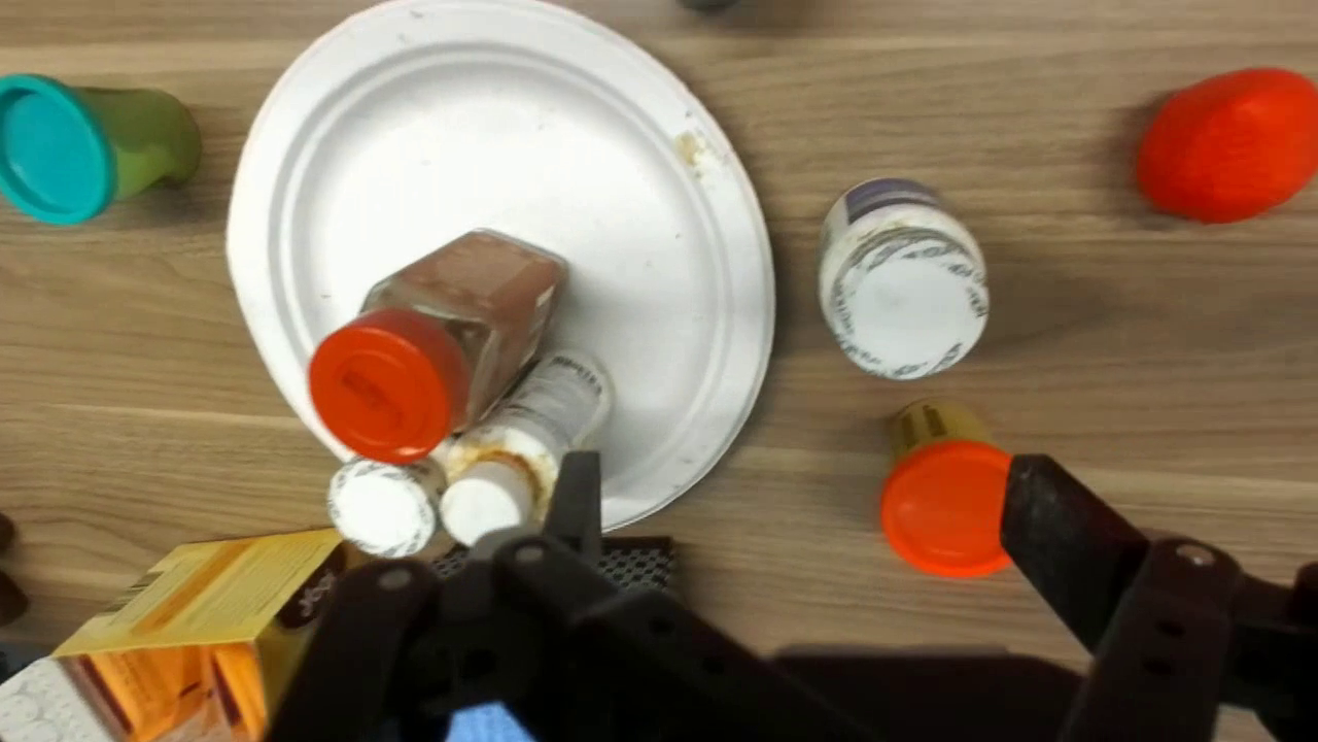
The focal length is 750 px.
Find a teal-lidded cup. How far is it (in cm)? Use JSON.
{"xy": [103, 148], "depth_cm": 26.2}
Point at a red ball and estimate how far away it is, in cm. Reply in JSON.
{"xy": [1230, 145], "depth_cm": 20.7}
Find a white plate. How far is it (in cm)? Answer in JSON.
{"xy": [660, 277], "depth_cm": 29.7}
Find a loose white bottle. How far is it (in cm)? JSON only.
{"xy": [903, 283], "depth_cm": 19.8}
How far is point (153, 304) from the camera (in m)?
0.348
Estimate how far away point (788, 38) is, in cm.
25.6
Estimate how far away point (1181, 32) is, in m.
0.235
